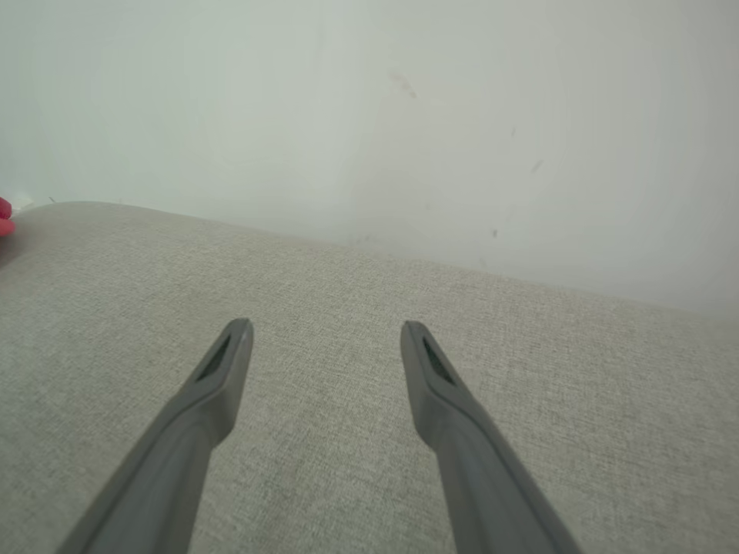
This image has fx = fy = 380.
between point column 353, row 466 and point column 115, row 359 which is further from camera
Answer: point column 115, row 359
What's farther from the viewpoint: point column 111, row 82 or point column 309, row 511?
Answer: point column 111, row 82
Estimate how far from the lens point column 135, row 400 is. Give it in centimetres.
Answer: 16.5
